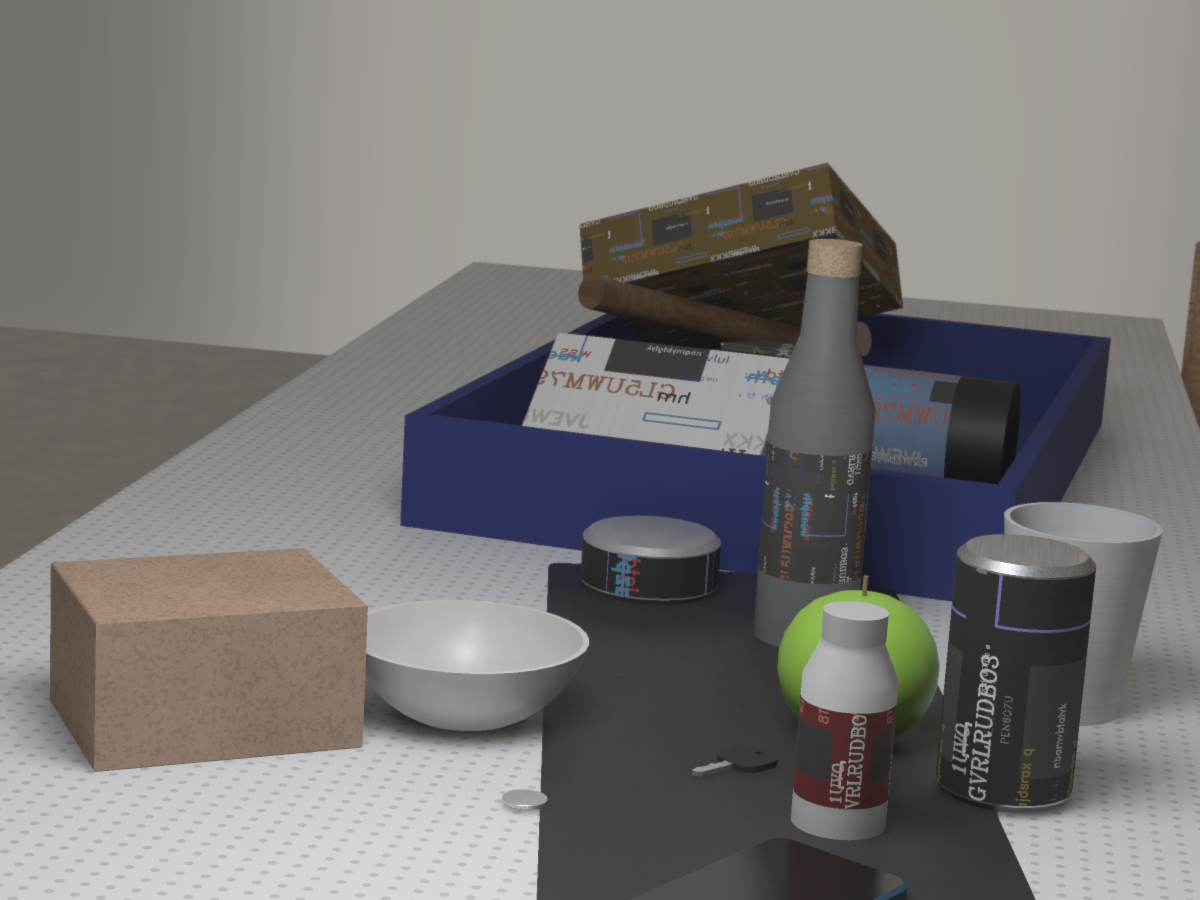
> If you measured from the camera, would the can at x=650, y=560 or the bottle at x=846, y=726 be closer?
A. the can
B. the bottle
B
> If I'm looking through this camera, how far away is the surface at x=375, y=659?
A. 0.8 m
B. 1.2 m
B
> Which is the more distant of the surface at x=221, y=692 and the surface at x=611, y=258?
A. the surface at x=611, y=258
B. the surface at x=221, y=692
A
> What's the z-distance of the box at x=206, y=657 from the camera?
A. 0.7 m
B. 1.9 m
C. 1.2 m
C
